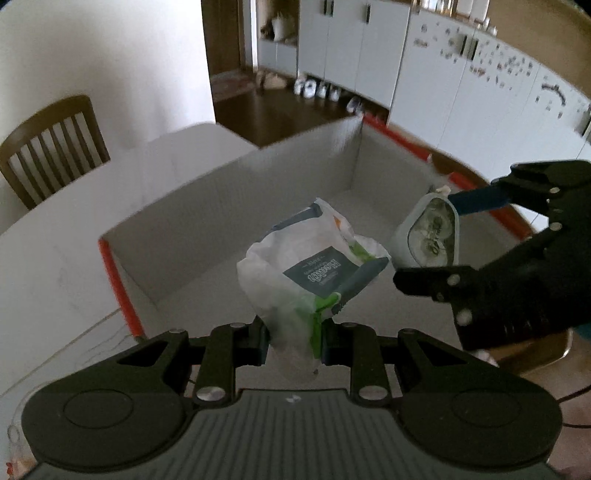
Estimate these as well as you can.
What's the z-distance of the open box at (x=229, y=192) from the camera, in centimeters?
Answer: 22.6 centimeters
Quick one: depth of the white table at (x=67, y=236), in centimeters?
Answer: 29.4 centimeters
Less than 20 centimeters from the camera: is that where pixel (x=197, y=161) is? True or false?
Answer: false
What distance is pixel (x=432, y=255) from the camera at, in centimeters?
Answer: 16.7 centimeters
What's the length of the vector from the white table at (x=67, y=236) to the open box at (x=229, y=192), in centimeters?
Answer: 27.5 centimeters
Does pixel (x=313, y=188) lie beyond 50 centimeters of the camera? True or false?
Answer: false
